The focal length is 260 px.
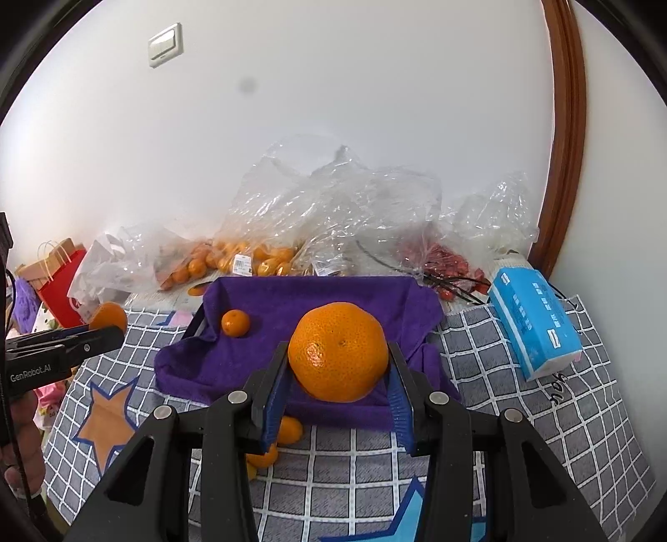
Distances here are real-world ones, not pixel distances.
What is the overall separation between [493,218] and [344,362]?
41.2 centimetres

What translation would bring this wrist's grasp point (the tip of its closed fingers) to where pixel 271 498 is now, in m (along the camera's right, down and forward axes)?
(-0.067, 0.176, 0.053)

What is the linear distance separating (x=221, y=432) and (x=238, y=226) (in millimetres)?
430

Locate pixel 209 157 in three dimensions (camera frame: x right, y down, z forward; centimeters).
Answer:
(-25.7, -25.2, 42.3)

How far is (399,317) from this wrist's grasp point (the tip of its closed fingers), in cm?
23.6

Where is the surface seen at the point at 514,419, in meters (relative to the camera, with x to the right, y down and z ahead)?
(0.057, 0.044, 0.060)

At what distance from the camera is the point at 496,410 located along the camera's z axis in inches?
8.68

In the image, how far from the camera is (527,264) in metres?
0.43

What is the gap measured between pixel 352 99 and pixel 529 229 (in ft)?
1.23

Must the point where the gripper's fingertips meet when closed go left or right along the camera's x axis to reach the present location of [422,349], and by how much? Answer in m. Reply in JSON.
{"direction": "right", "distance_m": 0.095}

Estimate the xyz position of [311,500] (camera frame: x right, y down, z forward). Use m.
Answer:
(-0.026, 0.208, 0.181)

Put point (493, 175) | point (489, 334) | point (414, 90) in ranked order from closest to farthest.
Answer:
point (489, 334) → point (414, 90) → point (493, 175)

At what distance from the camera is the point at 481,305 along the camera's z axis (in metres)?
0.34

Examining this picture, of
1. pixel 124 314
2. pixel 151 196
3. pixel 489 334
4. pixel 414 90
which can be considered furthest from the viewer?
pixel 151 196

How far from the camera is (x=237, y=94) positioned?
1.131 ft

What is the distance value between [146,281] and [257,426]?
1.499ft

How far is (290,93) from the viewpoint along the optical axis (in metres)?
0.35

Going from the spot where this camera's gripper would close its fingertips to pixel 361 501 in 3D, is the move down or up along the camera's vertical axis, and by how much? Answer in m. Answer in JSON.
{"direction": "down", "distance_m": 0.169}

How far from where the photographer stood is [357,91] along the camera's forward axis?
34.5 cm

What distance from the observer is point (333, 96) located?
0.35 metres

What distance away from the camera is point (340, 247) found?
38.2 centimetres

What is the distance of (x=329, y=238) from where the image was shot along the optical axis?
387 millimetres

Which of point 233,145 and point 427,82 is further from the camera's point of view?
point 233,145

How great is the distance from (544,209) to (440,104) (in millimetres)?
326

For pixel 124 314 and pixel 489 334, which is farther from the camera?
pixel 489 334

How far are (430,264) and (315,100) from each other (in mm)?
341

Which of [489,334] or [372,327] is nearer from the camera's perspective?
[372,327]
